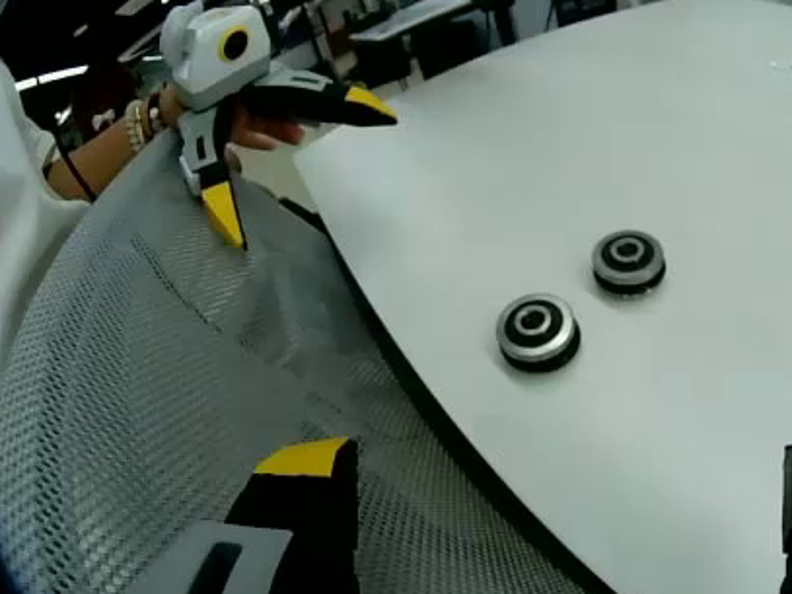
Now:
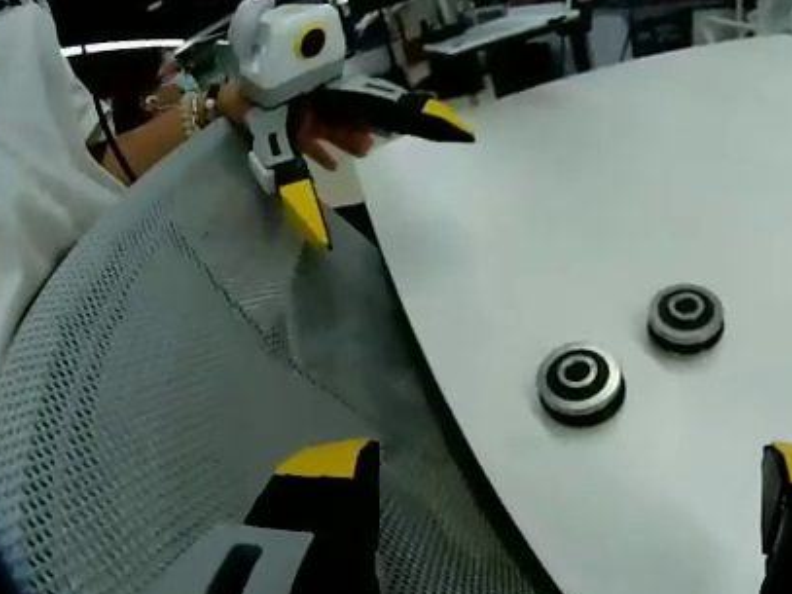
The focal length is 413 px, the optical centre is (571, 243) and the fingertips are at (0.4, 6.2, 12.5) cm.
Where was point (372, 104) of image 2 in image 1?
[298, 96]
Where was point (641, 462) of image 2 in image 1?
[605, 403]
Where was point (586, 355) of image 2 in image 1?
[540, 305]
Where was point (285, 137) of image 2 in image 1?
[211, 139]
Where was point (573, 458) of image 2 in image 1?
[536, 402]
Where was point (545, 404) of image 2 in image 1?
[506, 354]
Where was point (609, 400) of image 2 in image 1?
[565, 344]
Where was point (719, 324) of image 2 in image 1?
[660, 263]
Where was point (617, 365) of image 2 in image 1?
[569, 310]
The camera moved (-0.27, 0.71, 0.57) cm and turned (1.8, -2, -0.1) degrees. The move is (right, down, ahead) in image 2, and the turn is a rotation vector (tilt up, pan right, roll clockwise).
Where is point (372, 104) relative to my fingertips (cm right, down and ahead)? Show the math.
In image 1: (298, 96)
Lens distortion: too large to triangulate
Depth ≈ 26.8 cm
Right of the camera ≈ -14.8 cm
Down from the camera ≈ -10.3 cm
Offset = (right, down, depth) - fingertips = (-14.8, -10.3, 26.8) - (0.4, 6.2, 12.5) = (-15.2, -16.5, 14.3) cm
Would closing now pinch that exact spot? no
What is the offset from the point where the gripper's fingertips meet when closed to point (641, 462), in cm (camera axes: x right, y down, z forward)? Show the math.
In image 1: (605, 403)
Lens distortion: too large to triangulate
Depth ≈ 16.9 cm
Right of the camera ≈ 3.2 cm
Down from the camera ≈ 10.1 cm
Offset = (right, down, depth) - fingertips = (3.2, 10.1, 16.9) - (0.4, 6.2, 12.5) = (2.8, 3.9, 4.4) cm
Would closing now pinch that exact spot? no
